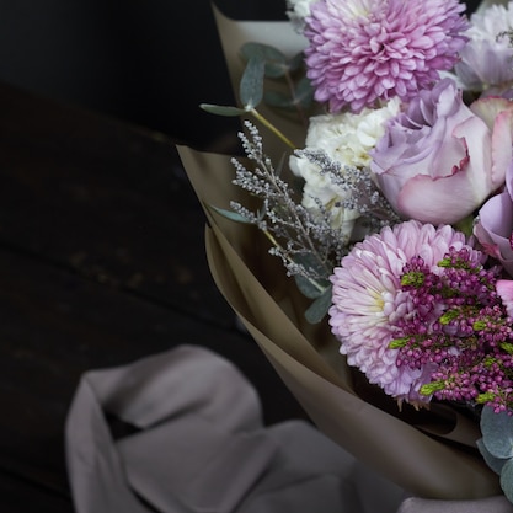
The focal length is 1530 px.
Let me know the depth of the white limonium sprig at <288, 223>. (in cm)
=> 65.8 cm
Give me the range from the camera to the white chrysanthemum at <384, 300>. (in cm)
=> 62.7 cm
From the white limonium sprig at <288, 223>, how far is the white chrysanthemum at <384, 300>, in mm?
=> 61 mm
